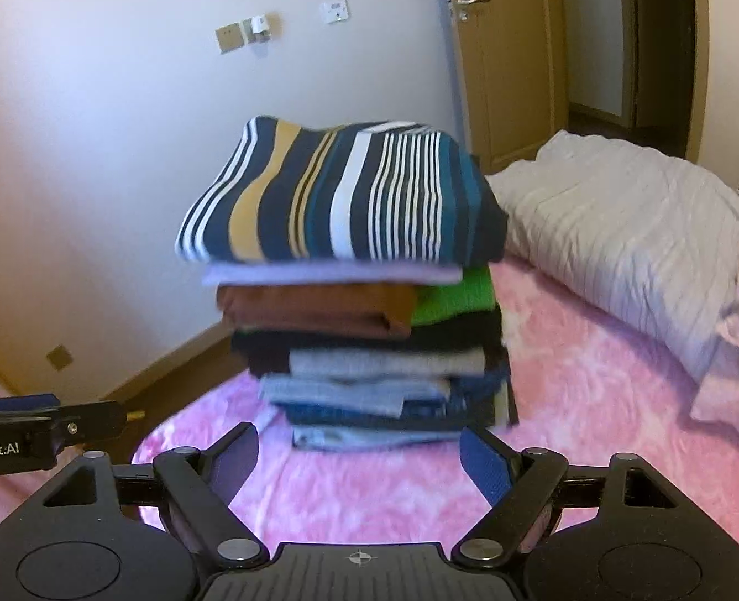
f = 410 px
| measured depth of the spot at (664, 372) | 22 inches |
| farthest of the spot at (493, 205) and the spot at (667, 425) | the spot at (667, 425) |
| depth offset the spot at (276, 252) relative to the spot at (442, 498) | -5 inches |
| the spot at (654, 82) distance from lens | 107 inches |
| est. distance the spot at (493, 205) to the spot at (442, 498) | 14 inches |
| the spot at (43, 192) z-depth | 39 inches |
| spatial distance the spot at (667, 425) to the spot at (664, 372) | 4 inches |
